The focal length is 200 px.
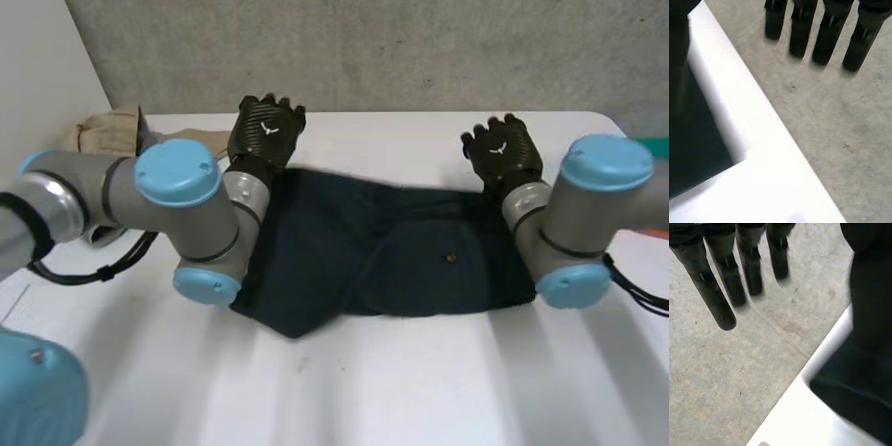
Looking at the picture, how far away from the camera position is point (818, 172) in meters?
0.544

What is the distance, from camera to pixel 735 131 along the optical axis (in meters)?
0.311

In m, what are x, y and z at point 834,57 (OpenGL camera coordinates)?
(0.134, 0.133, -0.508)

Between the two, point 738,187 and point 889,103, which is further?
point 889,103

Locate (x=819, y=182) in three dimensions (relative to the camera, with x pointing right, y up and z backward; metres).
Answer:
(0.098, -0.182, -0.529)

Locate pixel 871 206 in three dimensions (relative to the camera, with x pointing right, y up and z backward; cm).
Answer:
(22.5, -23.6, -51.8)

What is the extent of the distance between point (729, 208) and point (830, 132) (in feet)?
1.202

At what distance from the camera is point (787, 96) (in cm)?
54.7

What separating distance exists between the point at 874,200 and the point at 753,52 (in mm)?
494

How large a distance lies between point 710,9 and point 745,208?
0.566m

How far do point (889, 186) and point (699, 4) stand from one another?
0.665 meters

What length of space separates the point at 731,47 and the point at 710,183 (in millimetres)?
419

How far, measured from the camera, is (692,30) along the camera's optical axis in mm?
380

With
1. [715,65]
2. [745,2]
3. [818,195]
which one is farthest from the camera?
[745,2]

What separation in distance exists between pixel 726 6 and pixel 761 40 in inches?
5.75

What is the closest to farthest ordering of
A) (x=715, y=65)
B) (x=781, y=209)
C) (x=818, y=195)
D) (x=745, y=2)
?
(x=781, y=209) < (x=715, y=65) < (x=818, y=195) < (x=745, y=2)

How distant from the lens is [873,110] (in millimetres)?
496

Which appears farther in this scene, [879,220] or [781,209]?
[879,220]

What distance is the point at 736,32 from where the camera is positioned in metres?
0.569

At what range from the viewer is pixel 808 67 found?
527 mm

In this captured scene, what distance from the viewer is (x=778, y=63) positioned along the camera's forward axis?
54.6cm

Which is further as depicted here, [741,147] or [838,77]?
[838,77]

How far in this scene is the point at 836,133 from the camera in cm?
52.4
